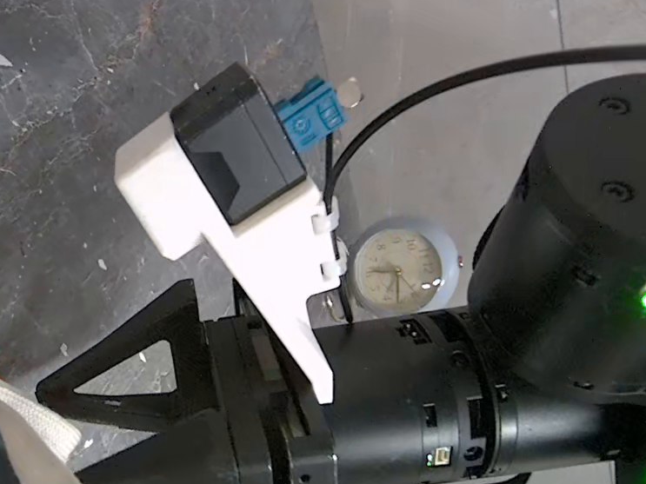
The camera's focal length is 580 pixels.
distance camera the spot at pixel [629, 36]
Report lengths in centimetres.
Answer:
60.1 centimetres
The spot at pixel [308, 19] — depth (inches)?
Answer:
22.6 inches
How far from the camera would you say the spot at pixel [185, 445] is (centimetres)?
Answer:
15.4 centimetres
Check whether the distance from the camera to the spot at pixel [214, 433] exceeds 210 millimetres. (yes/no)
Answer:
no
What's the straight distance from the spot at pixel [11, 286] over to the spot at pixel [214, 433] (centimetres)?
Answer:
13.8 centimetres
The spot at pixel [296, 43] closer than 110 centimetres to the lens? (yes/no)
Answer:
yes
